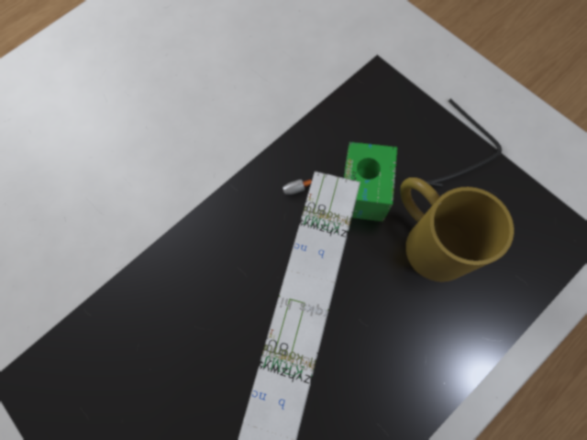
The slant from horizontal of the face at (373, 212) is 90°.
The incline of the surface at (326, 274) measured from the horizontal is 0°.
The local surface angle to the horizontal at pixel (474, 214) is 90°.
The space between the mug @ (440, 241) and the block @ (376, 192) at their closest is 0.3 inches.
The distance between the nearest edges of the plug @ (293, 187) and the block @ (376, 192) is 1.3 inches.
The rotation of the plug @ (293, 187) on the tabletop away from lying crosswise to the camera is 18°.
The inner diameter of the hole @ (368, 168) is 0.9 inches.
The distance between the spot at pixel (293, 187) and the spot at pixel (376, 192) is 3.7 inches.
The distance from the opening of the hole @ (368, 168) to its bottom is 0.9 inches.
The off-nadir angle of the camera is 18°.
